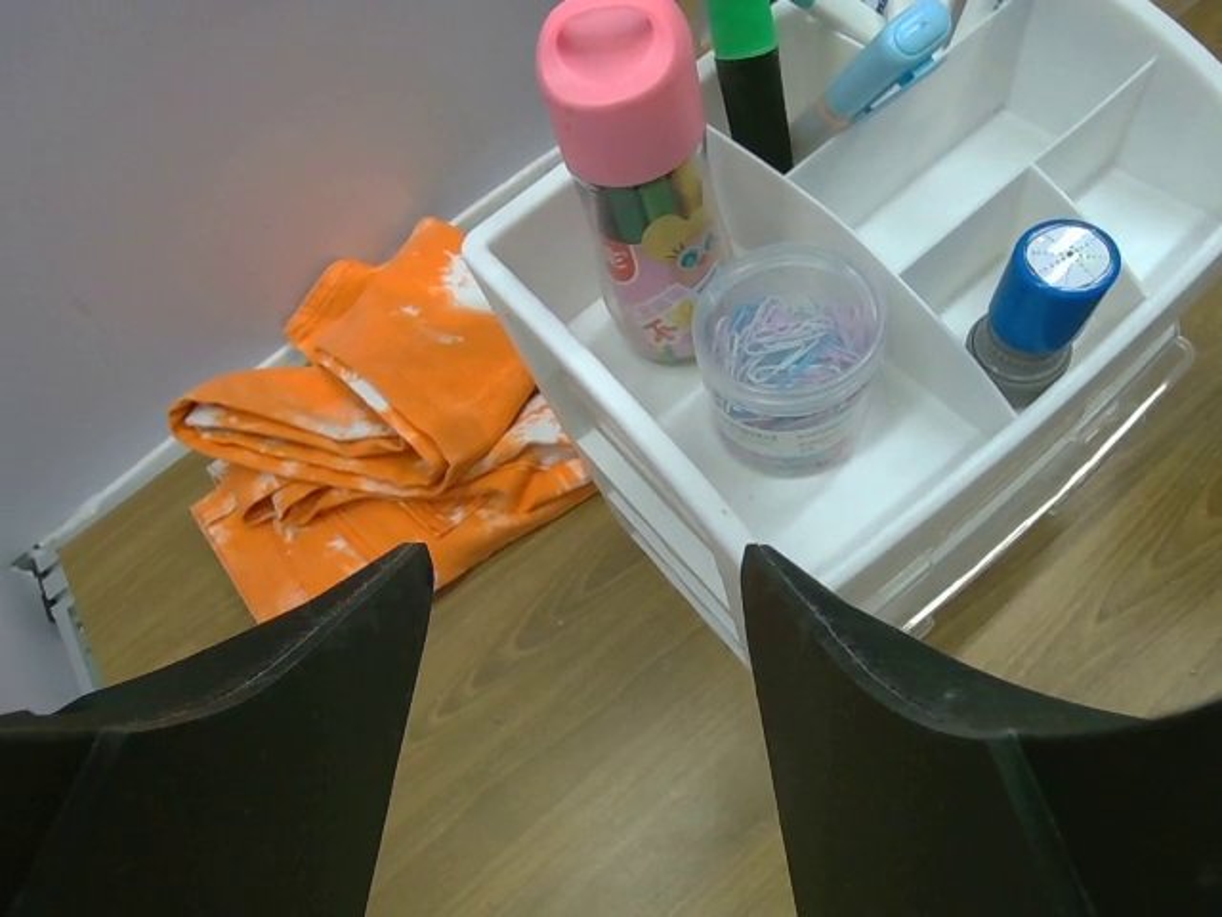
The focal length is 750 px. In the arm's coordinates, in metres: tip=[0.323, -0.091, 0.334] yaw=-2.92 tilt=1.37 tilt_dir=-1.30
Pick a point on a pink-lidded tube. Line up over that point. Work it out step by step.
Pink-lidded tube: pixel (640, 193)
Where the gripper would land: (732, 759)
Offset right in the image ≈ 0.011 m (measured parallel to the ground, though from here the point appears left of the landing spot)
Offset up in the image ≈ 0.116 m
Image right, in the arm's axes = (cos(yaw), sin(yaw)) = (cos(-2.92), sin(-2.92)) = (-0.976, -0.220)
Image up, in the arm's axes = (-sin(yaw), cos(yaw)) = (0.220, -0.976)
Move = offset right × image right + offset up × image up = 0.011 × (-0.976, -0.220) + 0.116 × (0.220, -0.976) = (0.015, -0.116) m
Target = tip + move = (0.323, -0.091) + (0.015, -0.116) = (0.338, -0.207) m
Length of the move = √(0.015² + (-0.116)²) = 0.117 m
Already lined up (within 0.02 m)? 0.117 ≥ 0.02, so no
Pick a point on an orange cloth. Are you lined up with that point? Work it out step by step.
Orange cloth: pixel (382, 440)
Where the gripper would land: (732, 759)
Offset right in the image ≈ -0.205 m
Offset up in the image ≈ 0.193 m
Image right, in the arm's axes = (cos(yaw), sin(yaw)) = (cos(-2.92), sin(-2.92)) = (-0.976, -0.220)
Image up, in the arm's axes = (-sin(yaw), cos(yaw)) = (0.220, -0.976)
Move = offset right × image right + offset up × image up = -0.205 × (-0.976, -0.220) + 0.193 × (0.220, -0.976) = (0.243, -0.143) m
Target = tip + move = (0.323, -0.091) + (0.243, -0.143) = (0.566, -0.234) m
Length of the move = √(0.243² + (-0.143)²) = 0.282 m
Lined up (within 0.02 m)? 0.282 ≥ 0.02, so no
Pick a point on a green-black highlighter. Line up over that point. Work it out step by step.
Green-black highlighter: pixel (749, 77)
Where the gripper would land: (732, 759)
Offset right in the image ≈ 0.046 m
Offset up in the image ≈ 0.185 m
Image right, in the arm's axes = (cos(yaw), sin(yaw)) = (cos(-2.92), sin(-2.92)) = (-0.976, -0.220)
Image up, in the arm's axes = (-sin(yaw), cos(yaw)) = (0.220, -0.976)
Move = offset right × image right + offset up × image up = 0.046 × (-0.976, -0.220) + 0.185 × (0.220, -0.976) = (-0.004, -0.191) m
Target = tip + move = (0.323, -0.091) + (-0.004, -0.191) = (0.319, -0.282) m
Length of the move = √((-0.004)² + (-0.191)²) = 0.191 m
Already lined up (within 0.02 m)? 0.191 ≥ 0.02, so no
